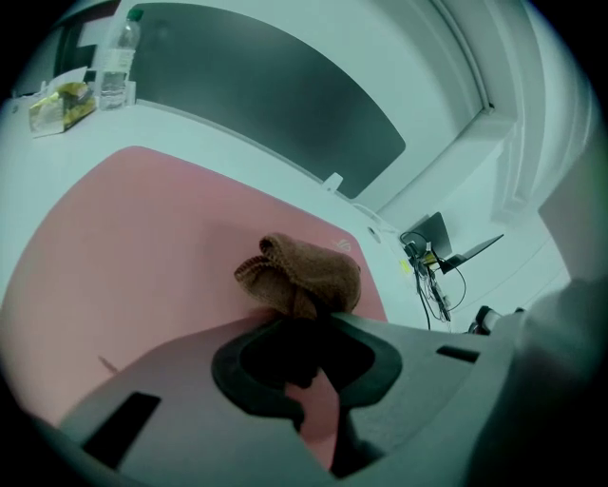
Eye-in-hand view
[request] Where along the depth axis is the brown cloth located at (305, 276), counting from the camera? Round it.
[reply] Roughly 10 cm.
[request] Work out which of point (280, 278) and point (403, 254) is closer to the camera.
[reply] Point (280, 278) is closer to the camera.
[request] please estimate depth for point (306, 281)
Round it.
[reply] Approximately 10 cm.
